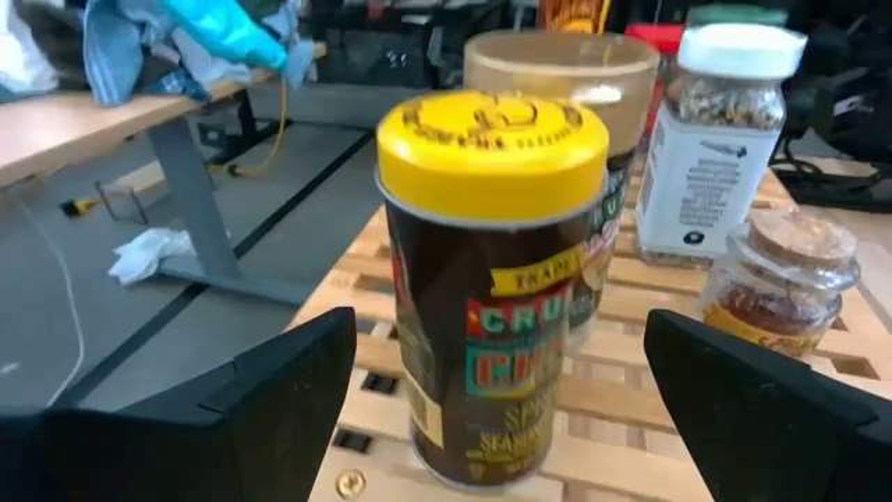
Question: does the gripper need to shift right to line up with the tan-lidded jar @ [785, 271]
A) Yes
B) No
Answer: A

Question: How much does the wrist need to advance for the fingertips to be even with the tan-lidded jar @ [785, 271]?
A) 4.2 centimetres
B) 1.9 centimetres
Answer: A

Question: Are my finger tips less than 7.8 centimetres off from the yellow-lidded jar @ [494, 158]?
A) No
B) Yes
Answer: B

